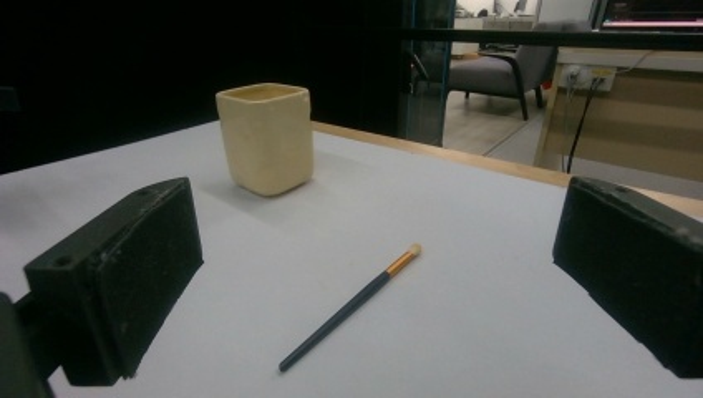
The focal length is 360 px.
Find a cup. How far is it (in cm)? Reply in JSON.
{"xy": [262, 110], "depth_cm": 36.1}
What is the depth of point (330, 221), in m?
0.37
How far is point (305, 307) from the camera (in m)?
0.26
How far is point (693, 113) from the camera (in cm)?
118.8
